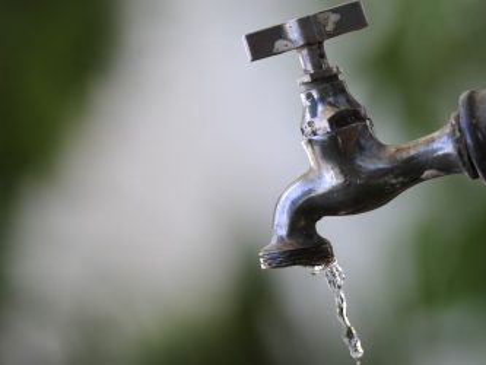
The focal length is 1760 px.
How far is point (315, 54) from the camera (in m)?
0.598
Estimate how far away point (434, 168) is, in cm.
58.8
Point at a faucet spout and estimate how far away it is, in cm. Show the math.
Pixel: (352, 184)
Opposite edges: (260, 253), (456, 123)
Span in pixels = sqrt((456 - 260)^2 + (253 - 123)^2) = 235 px
Physical span: about 8.0 cm
Distance from the camera = focal length * physical span / span in pixels = 1760 * 8.0 / 235 = 59.9 cm
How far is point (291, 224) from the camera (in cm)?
61.5
